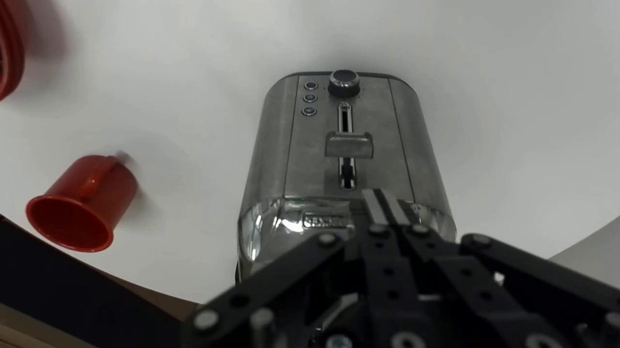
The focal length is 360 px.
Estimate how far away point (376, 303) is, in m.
0.086
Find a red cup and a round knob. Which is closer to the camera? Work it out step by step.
Red cup: at (74, 214), depth ≈ 43.0 cm
Round knob: at (343, 87), depth ≈ 27.8 cm
Compare the depths: 27.8 < 43.0
Closer to the camera: round knob
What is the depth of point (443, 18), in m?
0.304
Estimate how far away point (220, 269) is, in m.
0.571
